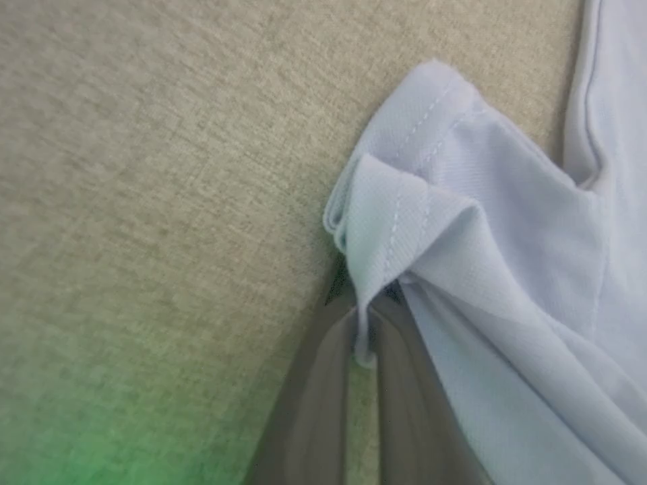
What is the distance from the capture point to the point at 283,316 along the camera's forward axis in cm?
8.4

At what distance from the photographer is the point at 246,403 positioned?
8.1 centimetres

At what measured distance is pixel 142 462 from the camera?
0.07 m

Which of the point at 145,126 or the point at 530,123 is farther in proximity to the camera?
the point at 530,123

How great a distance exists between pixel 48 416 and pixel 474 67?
0.15 metres

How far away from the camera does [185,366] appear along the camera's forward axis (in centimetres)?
7.8

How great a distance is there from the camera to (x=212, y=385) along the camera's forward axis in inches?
3.11

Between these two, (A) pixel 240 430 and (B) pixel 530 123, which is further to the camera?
(B) pixel 530 123

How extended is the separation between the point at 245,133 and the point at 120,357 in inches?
2.31

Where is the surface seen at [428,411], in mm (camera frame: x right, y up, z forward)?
(18, -30, 57)

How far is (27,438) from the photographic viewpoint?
0.233 ft

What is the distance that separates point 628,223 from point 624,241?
10 mm

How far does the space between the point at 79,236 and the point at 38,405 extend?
0.04m

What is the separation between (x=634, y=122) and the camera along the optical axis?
0.15m

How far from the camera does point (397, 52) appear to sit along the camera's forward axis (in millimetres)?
95

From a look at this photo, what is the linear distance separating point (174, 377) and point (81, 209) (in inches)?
1.68

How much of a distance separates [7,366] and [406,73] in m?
0.12

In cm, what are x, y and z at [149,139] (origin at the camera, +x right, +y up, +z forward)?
(-4.0, 2.4, 7.8)

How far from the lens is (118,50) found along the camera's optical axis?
0.08 m

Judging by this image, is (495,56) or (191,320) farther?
(495,56)

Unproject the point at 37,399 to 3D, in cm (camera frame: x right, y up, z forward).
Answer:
(-6.0, -3.3, 7.2)
